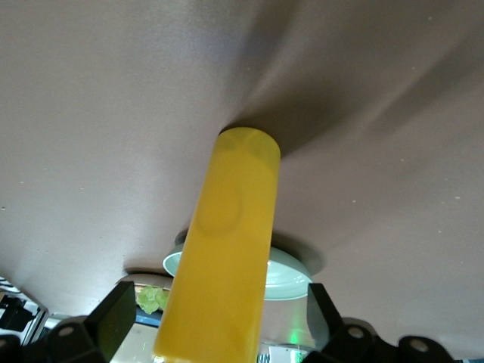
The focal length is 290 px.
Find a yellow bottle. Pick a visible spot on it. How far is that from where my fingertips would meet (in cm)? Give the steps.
Where the fingertips would meet: pixel (224, 289), depth ≈ 16.4 cm
Yellow bottle: pixel (212, 315), depth ≈ 12.4 cm
Forward = object depth - fingertip depth = 12.4 - 16.4 = -4.0 cm
Right of the fingertips ≈ -0.2 cm
Down from the fingertips ≈ -0.3 cm
Distance = √(forward² + right² + down²) = √((-4.0)² + (-0.2)² + (-0.3)²) = 4.0 cm
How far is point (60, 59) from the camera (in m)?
0.17
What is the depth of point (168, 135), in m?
0.21
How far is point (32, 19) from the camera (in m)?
0.15
